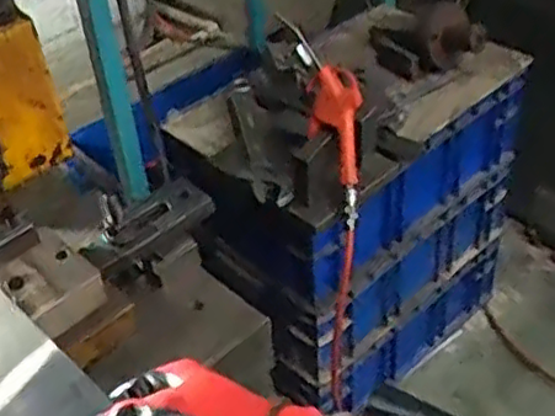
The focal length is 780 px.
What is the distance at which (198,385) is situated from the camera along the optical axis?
0.453 meters

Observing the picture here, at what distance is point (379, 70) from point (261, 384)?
0.738 m

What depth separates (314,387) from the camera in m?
1.224

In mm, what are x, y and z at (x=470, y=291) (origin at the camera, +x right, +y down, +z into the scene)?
(374, 161, 1501)

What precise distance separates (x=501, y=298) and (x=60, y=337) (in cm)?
117.6

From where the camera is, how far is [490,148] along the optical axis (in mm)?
1315

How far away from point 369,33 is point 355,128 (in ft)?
1.464

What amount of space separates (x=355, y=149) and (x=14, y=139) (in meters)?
0.587

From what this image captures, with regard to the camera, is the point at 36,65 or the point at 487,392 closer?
the point at 36,65

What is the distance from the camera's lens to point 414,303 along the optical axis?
4.426ft

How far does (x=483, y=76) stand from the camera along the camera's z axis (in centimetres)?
134.5

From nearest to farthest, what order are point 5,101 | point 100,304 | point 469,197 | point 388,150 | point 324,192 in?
point 5,101 → point 100,304 → point 324,192 → point 388,150 → point 469,197

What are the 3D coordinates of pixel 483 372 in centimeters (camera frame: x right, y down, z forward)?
(38.9, 31.1, 146.6)

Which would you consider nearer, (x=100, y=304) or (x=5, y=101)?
(x=5, y=101)

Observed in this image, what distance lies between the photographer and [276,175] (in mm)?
1030

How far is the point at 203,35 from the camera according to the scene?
8.138 feet

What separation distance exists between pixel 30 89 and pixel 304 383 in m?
0.895

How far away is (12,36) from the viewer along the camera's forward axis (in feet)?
1.312

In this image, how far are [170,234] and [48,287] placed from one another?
4.40 inches

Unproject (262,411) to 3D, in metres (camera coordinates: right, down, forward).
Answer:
(-0.008, 0.112, 0.426)

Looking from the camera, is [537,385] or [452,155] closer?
[452,155]

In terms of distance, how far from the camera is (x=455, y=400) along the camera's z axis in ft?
4.548

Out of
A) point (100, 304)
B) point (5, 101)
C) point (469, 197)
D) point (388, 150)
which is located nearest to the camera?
point (5, 101)
